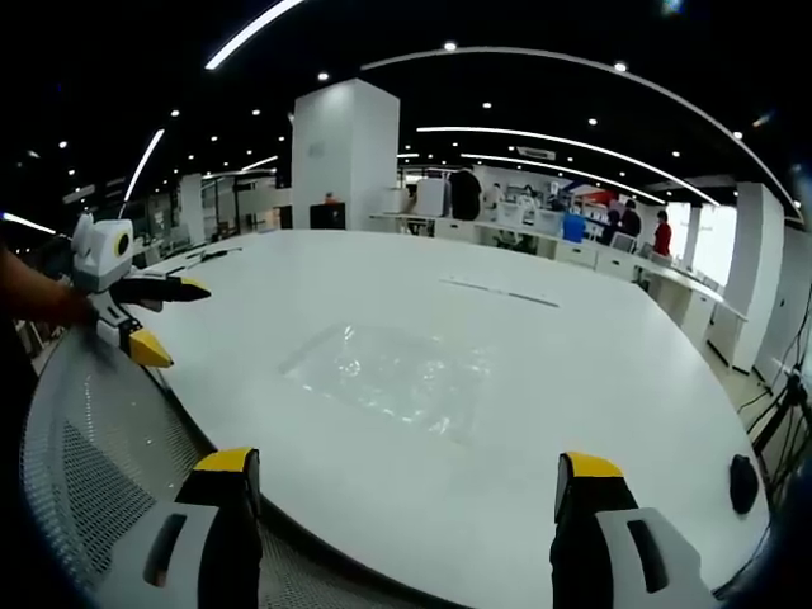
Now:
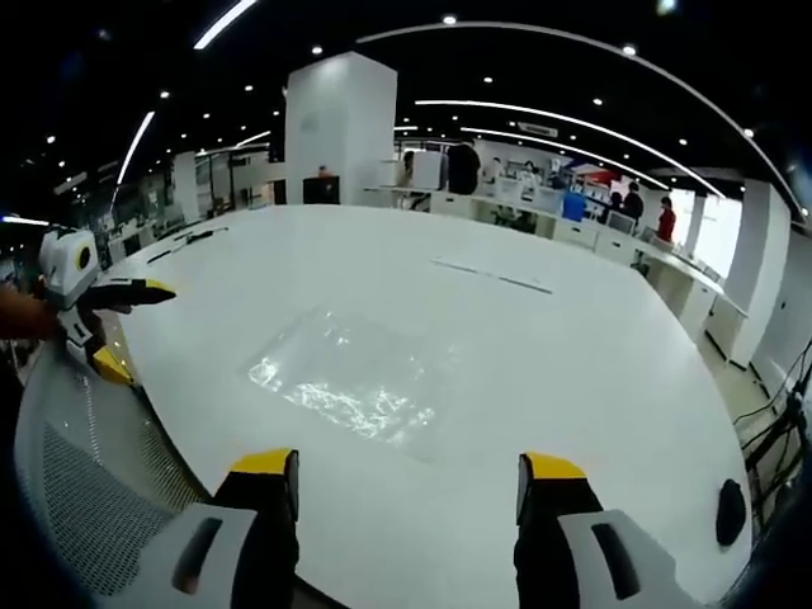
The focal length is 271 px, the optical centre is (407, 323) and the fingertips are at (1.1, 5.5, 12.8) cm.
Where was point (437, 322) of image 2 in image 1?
[456, 333]
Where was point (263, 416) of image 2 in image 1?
[303, 410]
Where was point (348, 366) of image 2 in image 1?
[380, 369]
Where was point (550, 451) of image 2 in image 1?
[587, 450]
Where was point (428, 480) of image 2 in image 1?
[467, 463]
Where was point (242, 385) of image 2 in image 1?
[279, 384]
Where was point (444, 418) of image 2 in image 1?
[473, 411]
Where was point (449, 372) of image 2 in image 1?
[473, 375]
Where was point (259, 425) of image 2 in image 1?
[299, 417]
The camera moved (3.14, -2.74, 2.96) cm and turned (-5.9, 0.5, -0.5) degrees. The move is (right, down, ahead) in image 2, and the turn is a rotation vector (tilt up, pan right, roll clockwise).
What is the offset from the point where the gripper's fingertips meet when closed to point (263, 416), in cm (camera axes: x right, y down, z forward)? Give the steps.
In image 1: (303, 410)
Lens distortion: too large to triangulate
Depth ≈ 22.7 cm
Right of the camera ≈ -14.1 cm
Down from the camera ≈ 9.2 cm
From the fingertips = (right, down, depth) - fingertips = (-14.1, 9.2, 22.7) - (1.1, 5.5, 12.8) = (-15.2, 3.7, 9.9) cm
Between the fingers? no
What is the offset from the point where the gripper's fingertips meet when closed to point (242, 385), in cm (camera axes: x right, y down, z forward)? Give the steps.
In image 1: (279, 384)
Lens distortion: too large to triangulate
Depth ≈ 25.6 cm
Right of the camera ≈ -18.3 cm
Down from the camera ≈ 6.9 cm
From the fingertips = (right, down, depth) - fingertips = (-18.3, 6.9, 25.6) - (1.1, 5.5, 12.8) = (-19.4, 1.4, 12.8) cm
Between the fingers? no
